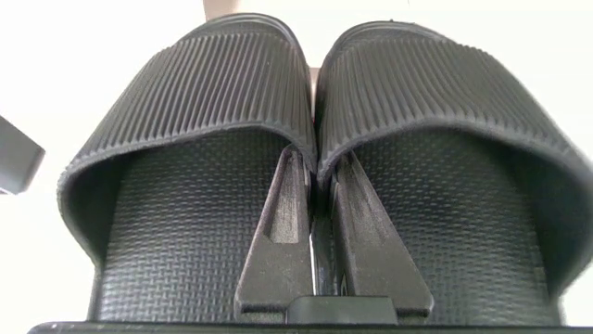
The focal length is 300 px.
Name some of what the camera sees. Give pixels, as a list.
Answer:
- black slippers (200, 121)

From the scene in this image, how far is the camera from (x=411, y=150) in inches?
4.54

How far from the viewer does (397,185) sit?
0.371 feet
